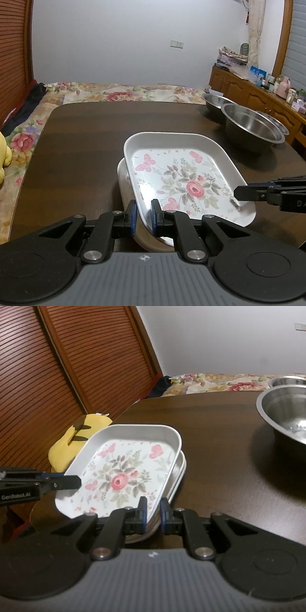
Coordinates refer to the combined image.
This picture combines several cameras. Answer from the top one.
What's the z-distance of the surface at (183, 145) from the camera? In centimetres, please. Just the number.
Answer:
25.7
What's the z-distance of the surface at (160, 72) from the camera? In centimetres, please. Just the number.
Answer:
206.6
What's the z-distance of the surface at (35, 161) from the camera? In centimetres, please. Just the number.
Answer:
23.2
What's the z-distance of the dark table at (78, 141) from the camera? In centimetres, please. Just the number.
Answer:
28.7
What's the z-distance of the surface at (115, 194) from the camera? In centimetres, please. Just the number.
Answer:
20.8
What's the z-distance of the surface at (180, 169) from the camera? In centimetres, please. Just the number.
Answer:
22.5
